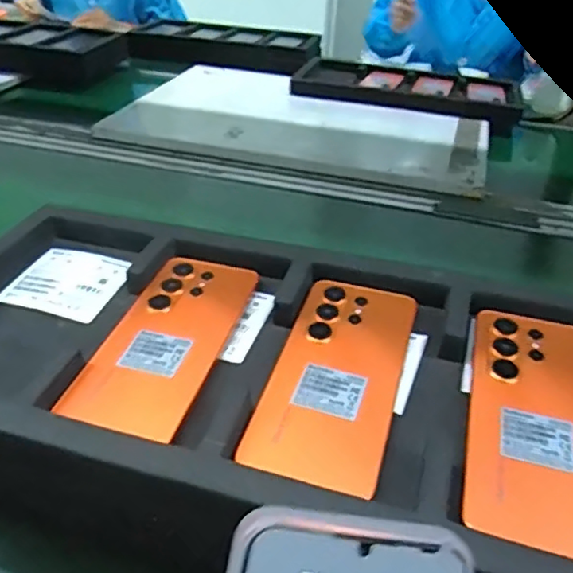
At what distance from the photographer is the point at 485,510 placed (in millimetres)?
291

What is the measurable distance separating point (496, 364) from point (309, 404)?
4.81 inches

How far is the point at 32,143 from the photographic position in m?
1.086

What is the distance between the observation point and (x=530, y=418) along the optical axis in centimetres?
33.5

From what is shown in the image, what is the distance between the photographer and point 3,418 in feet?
1.057

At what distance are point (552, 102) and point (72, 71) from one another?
108.4 cm

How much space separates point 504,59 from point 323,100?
2.024 feet

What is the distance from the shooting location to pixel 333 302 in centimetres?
41.2

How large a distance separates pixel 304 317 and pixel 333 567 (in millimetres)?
229

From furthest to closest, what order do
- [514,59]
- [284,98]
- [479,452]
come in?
[514,59] > [284,98] > [479,452]

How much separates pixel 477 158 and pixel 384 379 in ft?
2.387

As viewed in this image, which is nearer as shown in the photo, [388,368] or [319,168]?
[388,368]

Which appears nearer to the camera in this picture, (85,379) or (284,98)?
(85,379)

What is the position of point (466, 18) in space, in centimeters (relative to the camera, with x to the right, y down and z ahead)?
(47.0, -69.8, 150.8)

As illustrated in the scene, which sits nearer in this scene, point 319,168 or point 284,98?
point 319,168

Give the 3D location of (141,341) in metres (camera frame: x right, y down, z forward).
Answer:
(-0.097, 0.037, 0.388)

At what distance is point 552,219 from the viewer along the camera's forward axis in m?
0.857

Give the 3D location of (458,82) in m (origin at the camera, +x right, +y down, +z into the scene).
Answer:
(0.368, -0.438, 1.240)

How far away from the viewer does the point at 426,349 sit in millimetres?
393

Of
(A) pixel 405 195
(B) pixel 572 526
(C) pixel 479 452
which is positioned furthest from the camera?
(A) pixel 405 195

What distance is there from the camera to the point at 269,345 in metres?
0.399

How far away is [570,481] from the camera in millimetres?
304

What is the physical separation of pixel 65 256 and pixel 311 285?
0.210m
